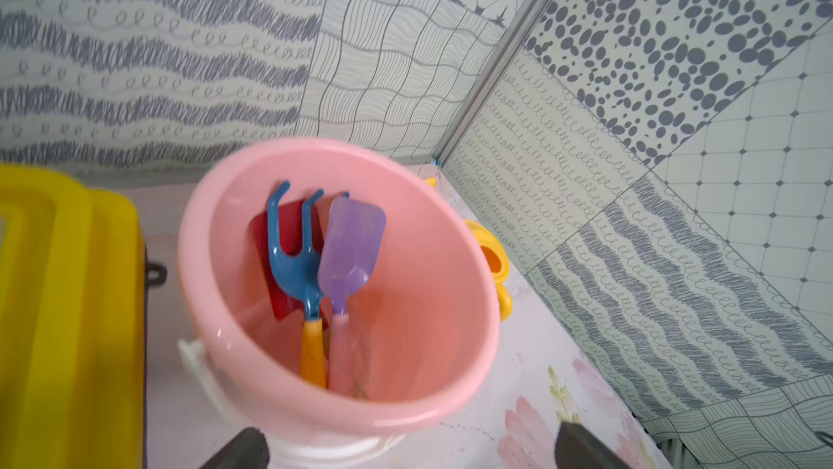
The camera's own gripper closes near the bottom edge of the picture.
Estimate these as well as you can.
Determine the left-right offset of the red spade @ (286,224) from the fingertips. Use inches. left 4.1 inches
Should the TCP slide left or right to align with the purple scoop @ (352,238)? left
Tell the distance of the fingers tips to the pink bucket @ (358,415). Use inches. around 2.4 inches
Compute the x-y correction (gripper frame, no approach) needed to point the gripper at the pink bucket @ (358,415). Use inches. left 1.0 inches, down 1.5 inches
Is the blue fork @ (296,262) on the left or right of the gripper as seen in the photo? left
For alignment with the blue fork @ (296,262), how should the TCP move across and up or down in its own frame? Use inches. left 3.8 inches, down 1.0 inches
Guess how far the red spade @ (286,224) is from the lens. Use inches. around 10.1 inches
